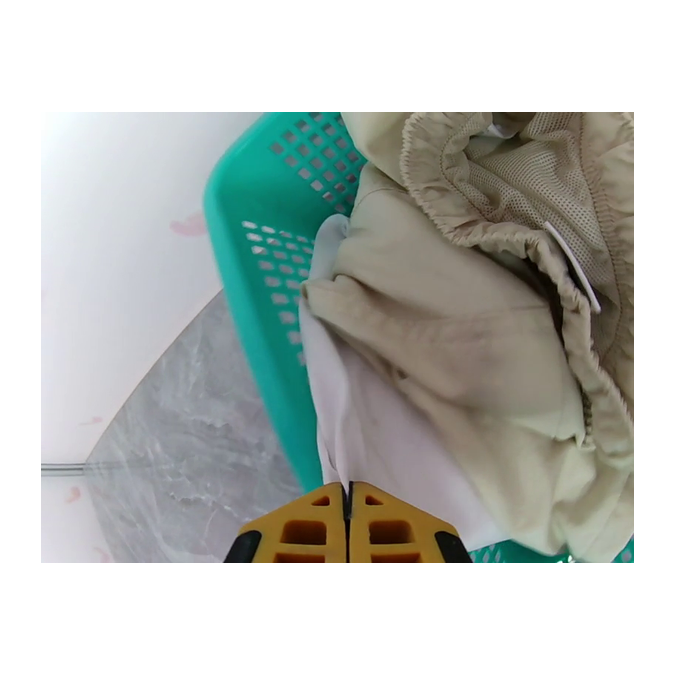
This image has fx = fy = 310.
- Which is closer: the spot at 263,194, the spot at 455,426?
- the spot at 455,426
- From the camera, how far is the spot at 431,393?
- 11.3 centimeters
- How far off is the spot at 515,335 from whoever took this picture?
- 9.8 centimeters
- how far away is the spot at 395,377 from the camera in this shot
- 11.7 centimeters
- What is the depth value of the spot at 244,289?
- 12.6 centimeters
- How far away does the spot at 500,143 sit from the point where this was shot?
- 11.5 centimeters
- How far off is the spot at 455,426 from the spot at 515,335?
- 4.0 centimeters
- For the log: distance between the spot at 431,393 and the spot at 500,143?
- 12.4 centimeters
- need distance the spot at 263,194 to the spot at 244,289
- 7.1 centimeters
